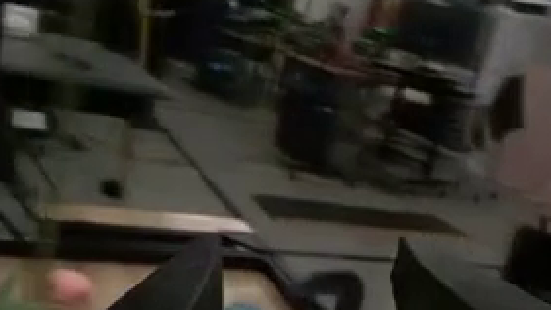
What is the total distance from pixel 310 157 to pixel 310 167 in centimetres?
8.1

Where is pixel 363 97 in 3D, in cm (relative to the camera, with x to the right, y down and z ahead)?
(67.0, -44.3, 492.7)

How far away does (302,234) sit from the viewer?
11.001 feet

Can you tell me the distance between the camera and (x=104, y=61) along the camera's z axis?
1.224 meters

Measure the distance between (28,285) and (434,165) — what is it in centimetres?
454.5

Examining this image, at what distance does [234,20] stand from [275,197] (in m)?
1.999

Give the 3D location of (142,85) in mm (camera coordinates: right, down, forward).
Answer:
(-232, -120, 1099)

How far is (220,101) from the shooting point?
17.792 feet

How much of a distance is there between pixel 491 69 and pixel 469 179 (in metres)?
0.846

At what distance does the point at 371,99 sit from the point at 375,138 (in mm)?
307

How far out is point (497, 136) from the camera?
4.897 m

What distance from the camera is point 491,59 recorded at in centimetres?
484.3

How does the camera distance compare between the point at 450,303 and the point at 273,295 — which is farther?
the point at 273,295

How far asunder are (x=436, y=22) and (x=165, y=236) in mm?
4276

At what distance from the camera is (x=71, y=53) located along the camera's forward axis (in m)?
1.237

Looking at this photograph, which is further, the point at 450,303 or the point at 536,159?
the point at 536,159

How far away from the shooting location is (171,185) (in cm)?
367.5

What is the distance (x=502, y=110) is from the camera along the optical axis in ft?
15.974

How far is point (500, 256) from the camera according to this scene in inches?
148.55

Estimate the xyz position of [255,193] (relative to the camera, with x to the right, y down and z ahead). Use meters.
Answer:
(-0.122, 0.230, 3.845)

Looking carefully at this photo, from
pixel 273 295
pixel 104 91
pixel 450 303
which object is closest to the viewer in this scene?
pixel 450 303

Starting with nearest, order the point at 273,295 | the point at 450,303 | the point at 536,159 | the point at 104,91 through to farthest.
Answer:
1. the point at 450,303
2. the point at 273,295
3. the point at 104,91
4. the point at 536,159
